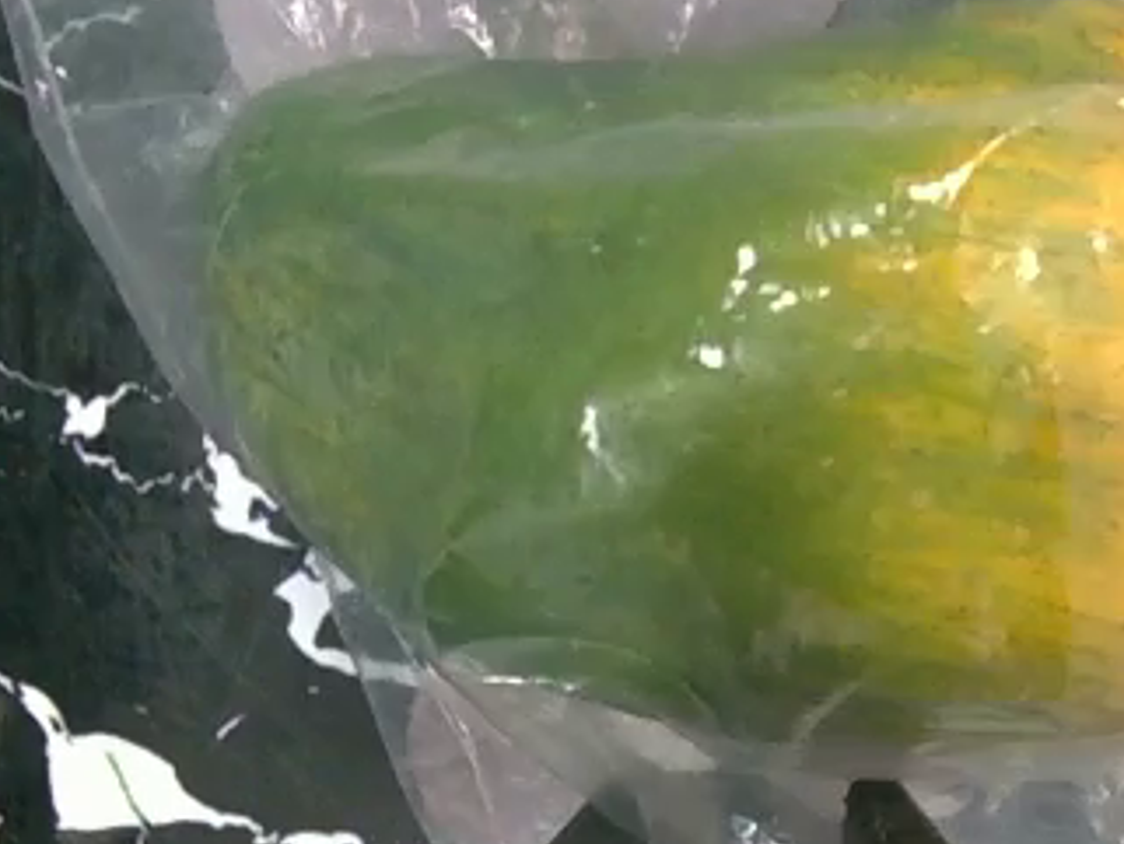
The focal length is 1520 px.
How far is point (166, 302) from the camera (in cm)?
16.9
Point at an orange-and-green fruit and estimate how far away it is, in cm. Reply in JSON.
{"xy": [880, 397], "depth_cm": 10.8}
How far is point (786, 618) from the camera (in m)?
0.115
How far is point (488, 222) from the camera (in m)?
0.116
